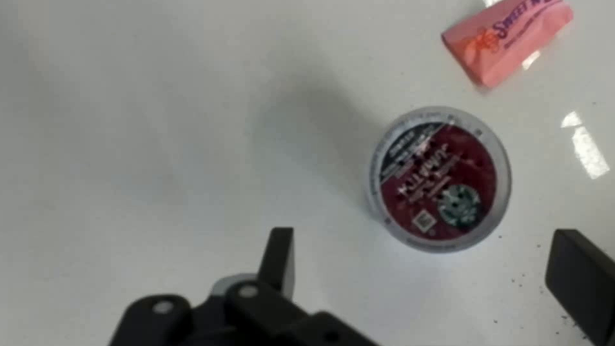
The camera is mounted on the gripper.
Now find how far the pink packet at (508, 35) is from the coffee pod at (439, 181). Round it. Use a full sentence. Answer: The distance from the coffee pod at (439, 181) to the pink packet at (508, 35) is 9cm.
